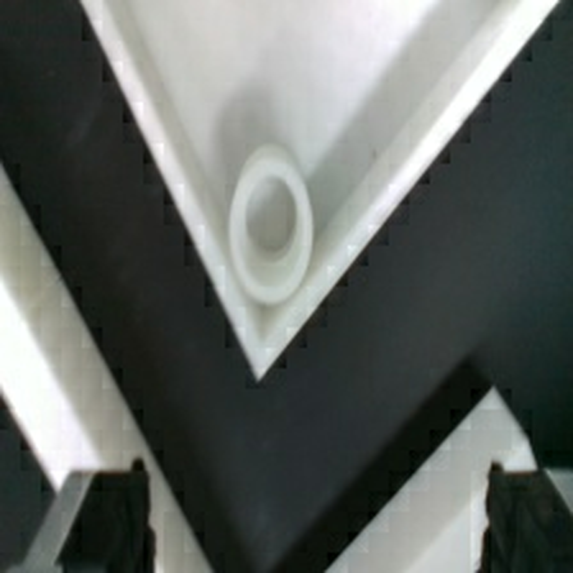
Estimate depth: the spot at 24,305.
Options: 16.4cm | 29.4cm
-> 16.4cm
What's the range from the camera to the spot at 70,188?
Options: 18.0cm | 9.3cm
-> 18.0cm
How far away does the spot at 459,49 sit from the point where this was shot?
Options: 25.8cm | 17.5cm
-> 17.5cm
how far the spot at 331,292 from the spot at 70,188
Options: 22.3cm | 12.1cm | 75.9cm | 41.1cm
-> 12.1cm
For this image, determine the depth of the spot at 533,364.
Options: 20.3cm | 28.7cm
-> 20.3cm
